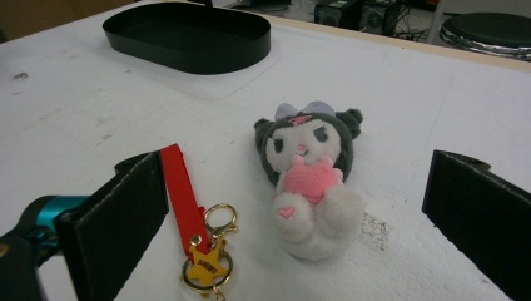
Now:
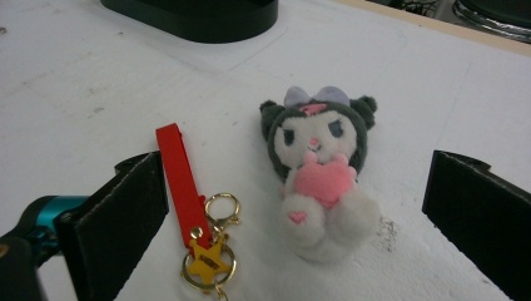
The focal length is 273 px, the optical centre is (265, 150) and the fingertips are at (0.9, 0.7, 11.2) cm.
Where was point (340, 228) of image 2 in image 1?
[326, 221]
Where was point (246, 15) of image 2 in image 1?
[241, 48]
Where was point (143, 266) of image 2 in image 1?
[145, 274]
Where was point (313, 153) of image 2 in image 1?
[301, 157]
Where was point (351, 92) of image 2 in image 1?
[338, 107]
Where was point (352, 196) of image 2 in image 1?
[336, 189]
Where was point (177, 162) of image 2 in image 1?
[178, 175]
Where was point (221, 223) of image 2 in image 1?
[219, 231]
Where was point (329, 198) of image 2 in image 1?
[315, 194]
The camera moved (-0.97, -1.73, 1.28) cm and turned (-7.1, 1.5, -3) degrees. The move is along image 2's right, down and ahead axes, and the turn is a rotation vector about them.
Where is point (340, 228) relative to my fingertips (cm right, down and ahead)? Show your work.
Match in image 1: (326, 221)
Lens distortion: small
Without the rotation = (326, 221) rotated by (7.1, -1.5, 3) degrees = (314, 188)
Disparity in y = 188 − 228 = -40 px
Pixels from centre = 188 − 150 = 38 px
Depth = (focal length × move down − pixels from centre × move ahead) ÷ disparity = (273 × (-1.73) − 38 × 1.28) ÷ (-40) = (-472.29 − 48.64) ÷ (-40) = -520.93 ÷ (-40) = 13.0 cm
Right of the camera = (x − centre x) × depth ÷ focal length = (340 − 265) × 13.0 ÷ 273 = 3.6 cm
Down from the camera = (y − centre y) × depth ÷ focal length = (228 − 150) × 13.0 ÷ 273 = 3.7 cm
Offset = (right, down, depth) − fingertips = (3.6, 3.7, 13.0) − (0.9, 0.7, 11.2) = (2.7, 3.0, 1.8) cm
Between the fingers? no
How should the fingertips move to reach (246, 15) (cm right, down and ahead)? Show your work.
Match in image 1: (241, 48)
Lens distortion: small
Without the rotation = (241, 48) rotated by (7.1, -1.5, 3) degrees = (239, 6)
Disparity in y = 6 − 15 = -9 px, too small to triangulate
Estimated depth ≈ 30.4 cm
Right of the camera = (x − centre x) × depth ÷ focal length = (246 − 265) × 30.4 ÷ 273 = -2.1 cm
Down from the camera = (y − centre y) × depth ÷ focal length = (15 − 150) × 30.4 ÷ 273 = -15.0 cm
Offset = (right, down, depth) − fingertips = (-2.1, -15.0, 30.4) − (0.9, 0.7, 11.2) = (-3.0, -15.7, 19.2) cm
Between the fingers? no
